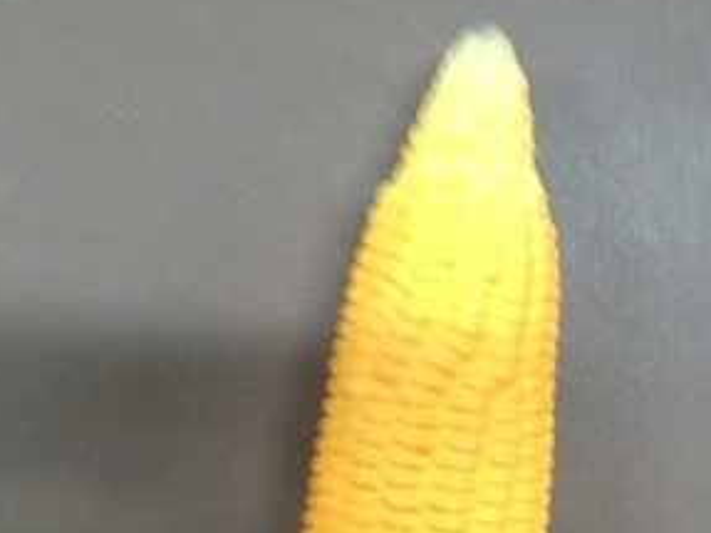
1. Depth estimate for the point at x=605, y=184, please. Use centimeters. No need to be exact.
Relative to the camera, the point at x=605, y=184 sits at a depth of 20cm.
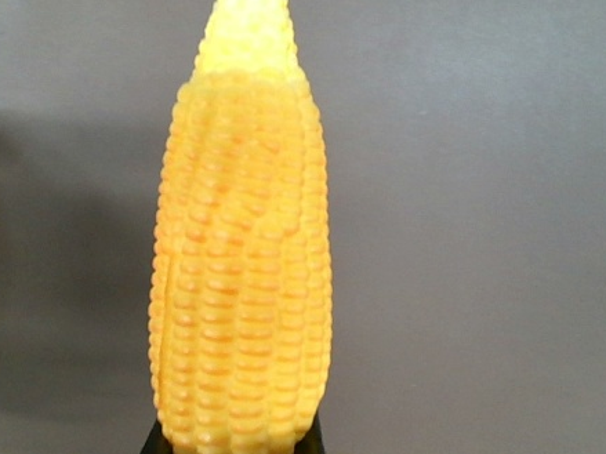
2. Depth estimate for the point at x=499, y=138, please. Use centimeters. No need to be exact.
Relative to the camera, the point at x=499, y=138 sits at a depth of 38cm.
